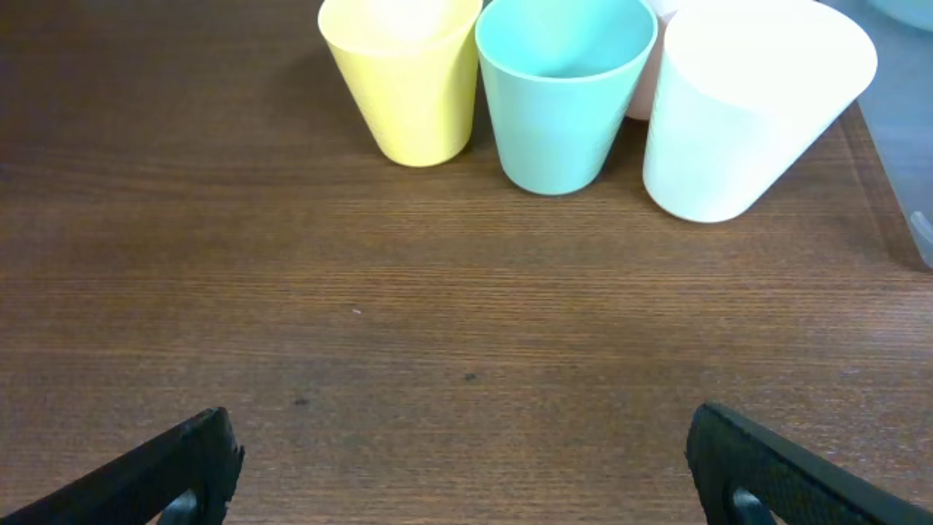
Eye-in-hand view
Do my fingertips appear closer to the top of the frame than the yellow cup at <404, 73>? no
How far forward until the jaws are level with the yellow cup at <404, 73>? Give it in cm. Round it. 16cm
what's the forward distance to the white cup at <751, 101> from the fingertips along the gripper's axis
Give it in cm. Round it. 12cm
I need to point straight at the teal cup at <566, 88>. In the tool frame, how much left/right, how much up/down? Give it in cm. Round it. 4cm right, then 5cm up
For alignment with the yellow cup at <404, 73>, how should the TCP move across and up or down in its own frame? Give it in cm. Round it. 3cm left, then 6cm up
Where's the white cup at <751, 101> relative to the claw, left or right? right
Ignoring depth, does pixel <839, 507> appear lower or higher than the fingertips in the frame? lower
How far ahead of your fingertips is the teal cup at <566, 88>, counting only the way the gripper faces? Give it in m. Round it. 0.13m
